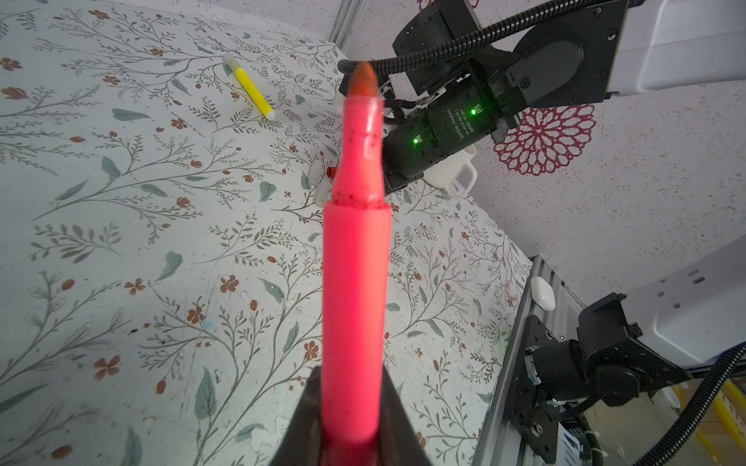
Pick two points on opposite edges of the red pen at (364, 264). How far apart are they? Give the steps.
Physical span: about 1.4 cm
Endpoints: (323, 262), (388, 266)
Apparent span = sqrt((388 - 323)^2 + (266 - 262)^2) = 65 px
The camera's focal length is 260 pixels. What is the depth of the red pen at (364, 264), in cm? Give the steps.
Distance from the camera = focal length * physical span / apparent span = 260 * 1.4 / 65 = 5.6 cm
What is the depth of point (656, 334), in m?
0.252
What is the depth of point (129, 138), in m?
0.273
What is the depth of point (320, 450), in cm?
6.8
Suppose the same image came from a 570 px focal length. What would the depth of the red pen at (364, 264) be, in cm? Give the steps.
Distance from the camera = focal length * physical span / apparent span = 570 * 1.4 / 65 = 12.3 cm
